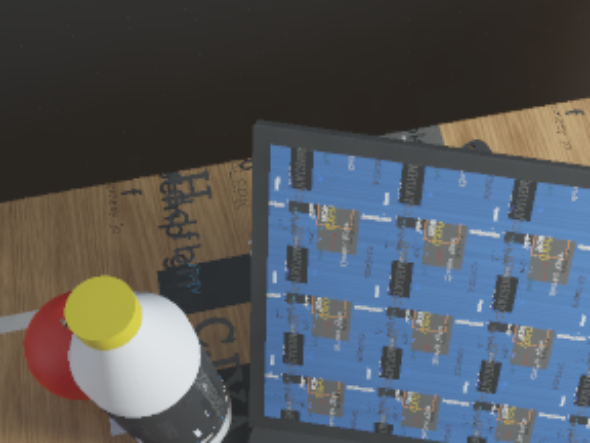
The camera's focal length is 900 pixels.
1. Which is nearer to the camera, would you say: the bottle @ x=146, y=370 or the spot at pixel x=535, y=68? Use a full sentence.
Of the bottle @ x=146, y=370 and the spot at pixel x=535, y=68, the camera is closer to the bottle @ x=146, y=370.
2. What's the range from the camera to the spot at pixel x=244, y=286? Use a full sentence.
The spot at pixel x=244, y=286 sits 59.3 centimetres from the camera.
3. Is the spot at pixel x=347, y=343 nearer to the camera than the spot at pixel x=513, y=37, or the other way round? Use a full sentence.
Checking the spot at pixel x=513, y=37 against the spot at pixel x=347, y=343, the one with less depth is the spot at pixel x=347, y=343.
4. What depth would a depth sensor at the camera report for the spot at pixel x=550, y=101? Use a full sentence.
The spot at pixel x=550, y=101 appears at a camera distance of 127.6 centimetres.
5. Find the distance between the spot at pixel x=347, y=257 and the camera. Use a full sentence.
The camera sees the spot at pixel x=347, y=257 at a depth of 46.9 centimetres.
6. I need the actual distance from the bottle @ x=146, y=370 to the spot at pixel x=550, y=101, not the on-screen one. Use a full sentence.
Measured point to point, the bottle @ x=146, y=370 and the spot at pixel x=550, y=101 are 98.7 centimetres apart.
7. Give me the direct distance from the spot at pixel x=535, y=68 to the spot at pixel x=513, y=37. Use a full sentence.
distance from the spot at pixel x=535, y=68 to the spot at pixel x=513, y=37 is roughly 8.6 centimetres
